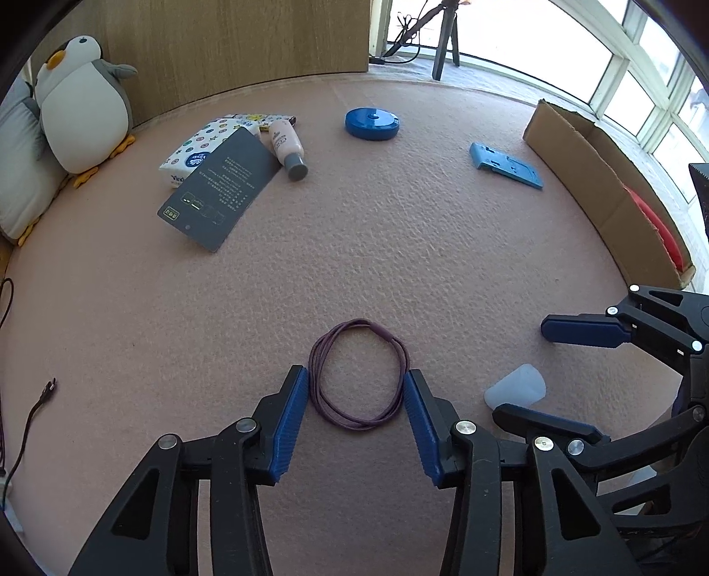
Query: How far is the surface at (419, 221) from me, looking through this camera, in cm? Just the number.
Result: 16.9
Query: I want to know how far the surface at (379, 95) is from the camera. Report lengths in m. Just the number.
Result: 0.257
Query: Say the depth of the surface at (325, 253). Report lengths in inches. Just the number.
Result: 6.1
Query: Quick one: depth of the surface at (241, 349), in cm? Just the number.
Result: 12.7
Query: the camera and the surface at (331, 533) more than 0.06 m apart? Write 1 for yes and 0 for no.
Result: 1
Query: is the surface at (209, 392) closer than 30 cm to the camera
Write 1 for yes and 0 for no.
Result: 1
